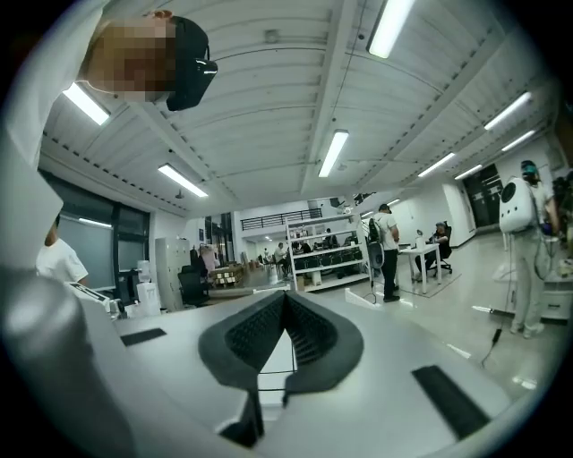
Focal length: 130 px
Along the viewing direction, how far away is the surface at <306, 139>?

2.00 meters

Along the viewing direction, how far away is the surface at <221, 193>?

2.90 meters

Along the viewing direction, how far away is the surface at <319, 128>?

1.57 meters

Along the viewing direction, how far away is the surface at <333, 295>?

2.72 meters

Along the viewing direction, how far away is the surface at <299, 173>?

3.02 meters

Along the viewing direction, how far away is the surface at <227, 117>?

1.35 meters

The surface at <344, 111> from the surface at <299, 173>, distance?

1.69 meters

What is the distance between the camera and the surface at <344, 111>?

1.45 meters

